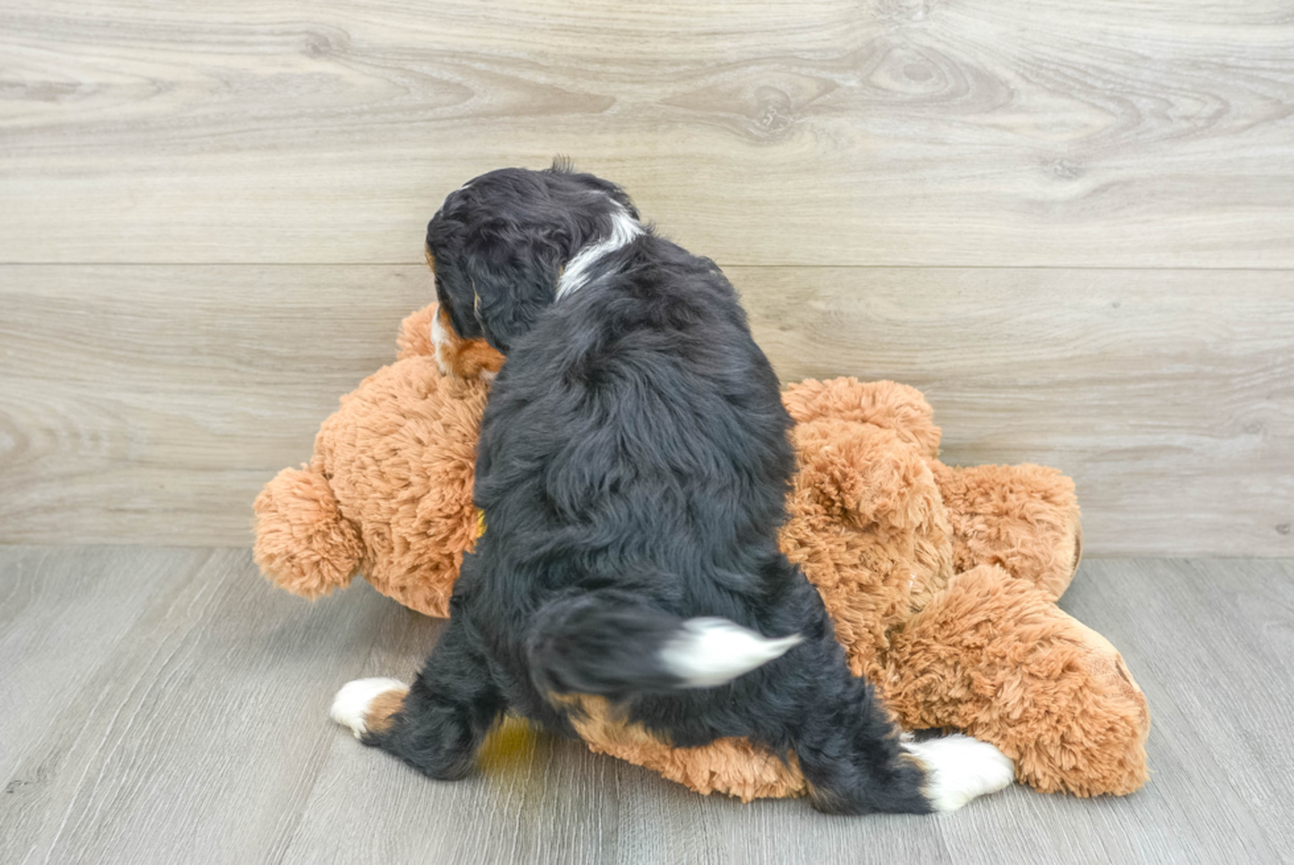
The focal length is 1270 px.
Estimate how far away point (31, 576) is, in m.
0.787
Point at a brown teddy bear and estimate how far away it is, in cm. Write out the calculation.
Location: (851, 536)
Endpoints: (283, 470), (1121, 662)
Apparent size = sqrt((1121 - 283)^2 + (662 - 470)^2) = 860 px
True size: about 42.4 cm
Depth = focal length * true size / apparent size = 1270 * 42.4 / 860 = 62.6 cm
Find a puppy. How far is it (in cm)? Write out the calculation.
Location: (634, 514)
Endpoints: (481, 181), (824, 810)
Apparent size = sqrt((824 - 481)^2 + (810 - 181)^2) = 716 px
True size: about 31.1 cm
Depth = focal length * true size / apparent size = 1270 * 31.1 / 716 = 55.2 cm
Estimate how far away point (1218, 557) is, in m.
0.794
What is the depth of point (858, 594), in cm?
61.5
